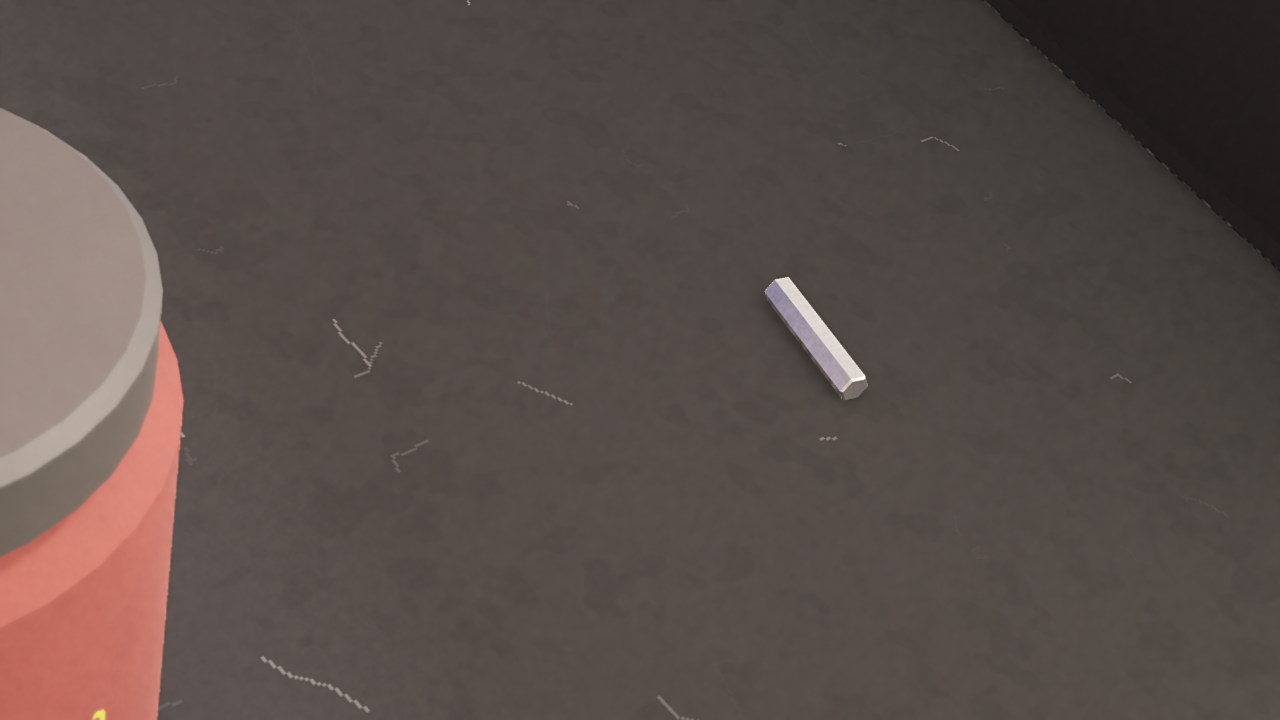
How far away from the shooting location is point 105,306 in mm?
225

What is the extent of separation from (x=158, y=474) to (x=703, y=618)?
0.141 m

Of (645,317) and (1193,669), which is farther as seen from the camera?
(645,317)

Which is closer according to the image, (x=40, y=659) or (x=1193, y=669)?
(x=40, y=659)

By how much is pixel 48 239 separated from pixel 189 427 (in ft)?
0.434

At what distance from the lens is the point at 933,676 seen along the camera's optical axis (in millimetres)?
354

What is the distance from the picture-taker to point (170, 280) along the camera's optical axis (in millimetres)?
388

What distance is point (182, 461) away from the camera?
13.92 inches

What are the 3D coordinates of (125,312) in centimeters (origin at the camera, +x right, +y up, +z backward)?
(-5.9, 0.5, -22.5)

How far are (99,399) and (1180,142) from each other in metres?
0.338

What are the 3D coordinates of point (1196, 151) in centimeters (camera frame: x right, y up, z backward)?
(13.7, 5.1, -48.2)

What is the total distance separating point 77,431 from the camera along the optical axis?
21.2 cm

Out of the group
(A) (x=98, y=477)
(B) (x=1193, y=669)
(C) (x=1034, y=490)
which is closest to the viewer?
(A) (x=98, y=477)

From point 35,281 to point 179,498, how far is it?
12.7 cm

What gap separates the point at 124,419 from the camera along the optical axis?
0.221 meters

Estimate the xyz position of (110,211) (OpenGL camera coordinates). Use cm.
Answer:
(-6.4, 1.8, -23.7)

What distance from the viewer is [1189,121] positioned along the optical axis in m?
0.478

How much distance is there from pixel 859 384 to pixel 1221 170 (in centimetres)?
13.1

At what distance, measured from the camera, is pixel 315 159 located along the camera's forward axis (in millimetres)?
426

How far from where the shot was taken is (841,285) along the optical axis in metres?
0.433

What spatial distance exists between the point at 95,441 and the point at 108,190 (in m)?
0.039

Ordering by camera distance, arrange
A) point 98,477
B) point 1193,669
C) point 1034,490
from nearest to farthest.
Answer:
point 98,477
point 1193,669
point 1034,490
